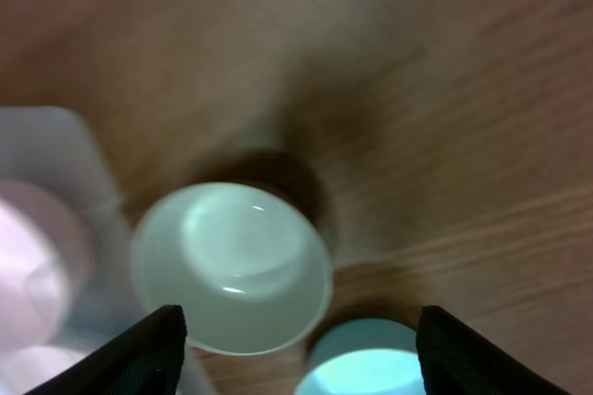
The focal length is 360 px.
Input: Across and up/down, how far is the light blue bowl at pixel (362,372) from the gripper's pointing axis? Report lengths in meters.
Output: It's 0.054 m right and 0.179 m down.
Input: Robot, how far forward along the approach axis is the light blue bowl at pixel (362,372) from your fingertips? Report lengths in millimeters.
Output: 131 mm in the pointing direction.
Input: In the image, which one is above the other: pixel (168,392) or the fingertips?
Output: The fingertips appear above pixel (168,392) in the image.
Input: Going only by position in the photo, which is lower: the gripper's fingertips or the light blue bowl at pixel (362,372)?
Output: The light blue bowl at pixel (362,372) is lower in the photo.
